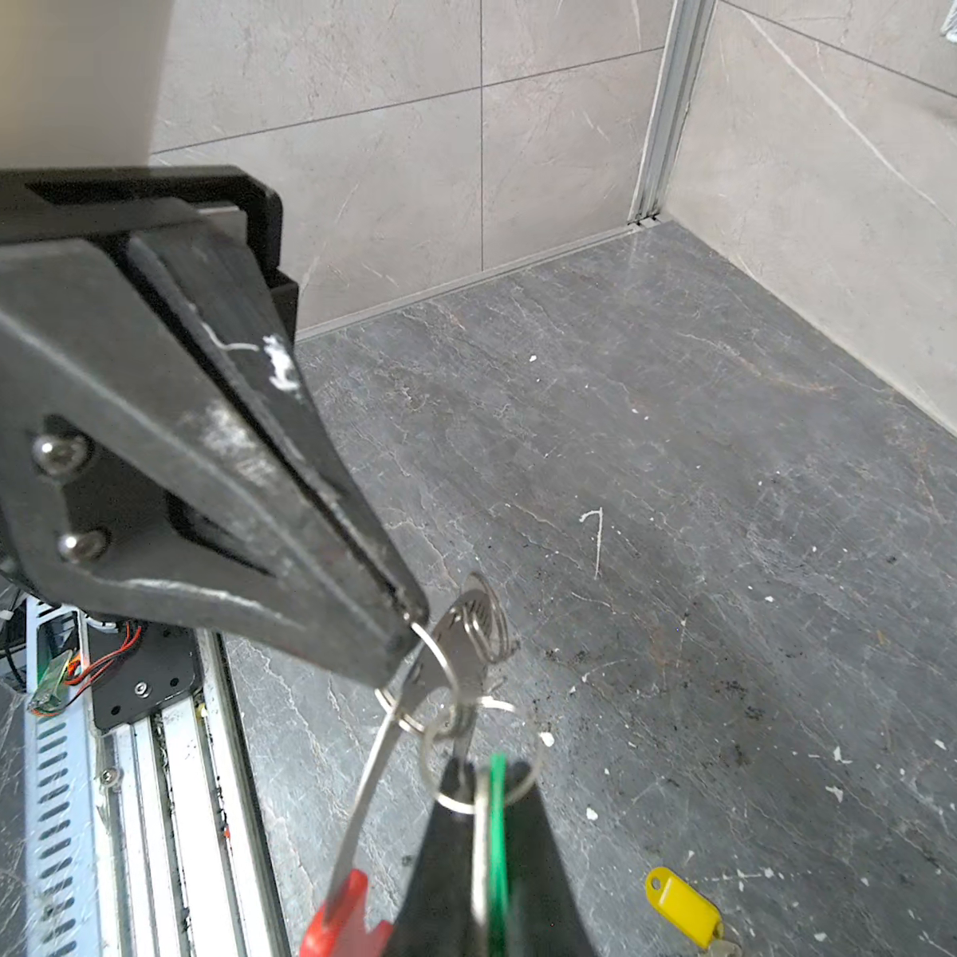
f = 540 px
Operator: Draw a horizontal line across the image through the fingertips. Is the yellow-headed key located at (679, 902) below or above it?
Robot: In the image, the yellow-headed key located at (679, 902) is below the fingertips.
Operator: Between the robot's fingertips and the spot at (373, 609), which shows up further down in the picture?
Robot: In the picture, the robot's fingertips appear further down.
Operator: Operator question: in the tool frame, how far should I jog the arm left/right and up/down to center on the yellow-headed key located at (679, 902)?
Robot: Shift 117 mm right and 279 mm down.
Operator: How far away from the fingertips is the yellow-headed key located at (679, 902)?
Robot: 326 mm away.
